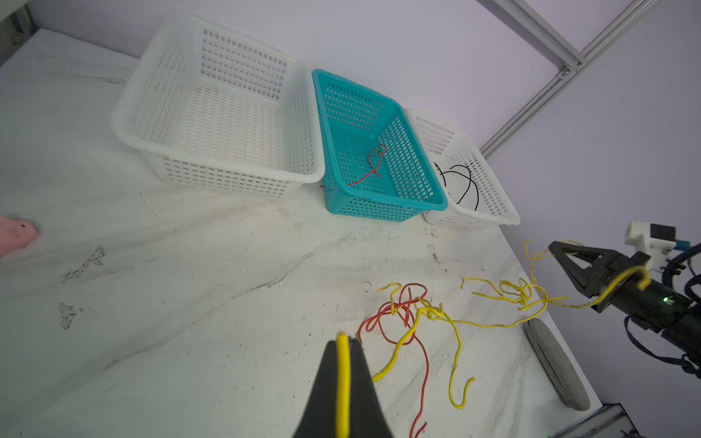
range delta pixel <144, 253> minus pixel <122, 361> (centimetres): 6
measured depth of pixel <174, 131> (centimetres): 42
camera proximity pixel <310, 401> vs pixel <138, 274>: pixel <310, 401>
